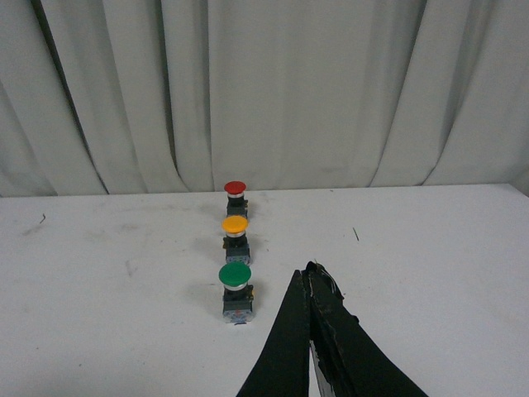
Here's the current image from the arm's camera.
Operator: Is the green button near 234,273's width under 9 cm?
A) No
B) Yes
Robot: B)
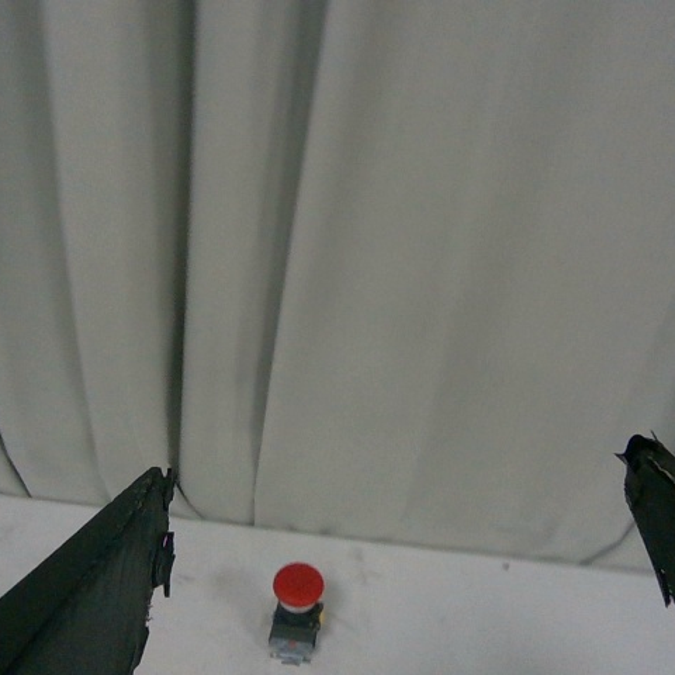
Operator: Is the red-capped button near 297,582's width under 2 cm?
A) No
B) Yes
Robot: A)
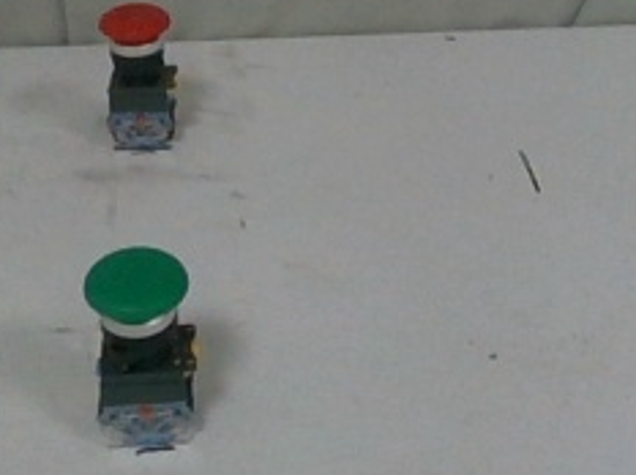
Operator: Is the green-capped button near 135,282's width under 2 cm?
A) No
B) Yes
Robot: A)
